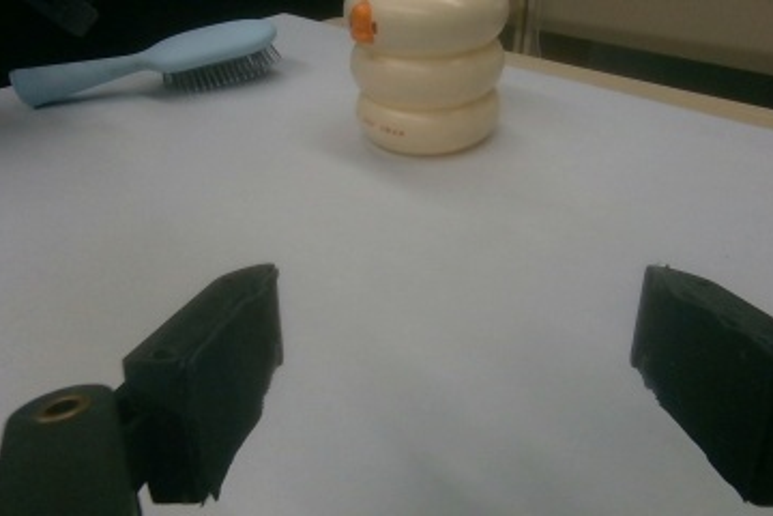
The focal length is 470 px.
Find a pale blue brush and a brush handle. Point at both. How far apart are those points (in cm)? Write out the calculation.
Pale blue brush: pixel (222, 54), depth ≈ 41.1 cm
Brush handle: pixel (46, 84), depth ≈ 38.9 cm
Gap across the image ≈ 14.3 cm
Depth gap = 41.1 - 38.9 = 2.2 cm
Distance = √(gap across the image² + depth gap²) = √(14.3² + 2.2²) = 14.5 cm
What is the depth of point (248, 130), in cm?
35.9
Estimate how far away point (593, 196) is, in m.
0.281
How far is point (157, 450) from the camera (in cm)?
6.4
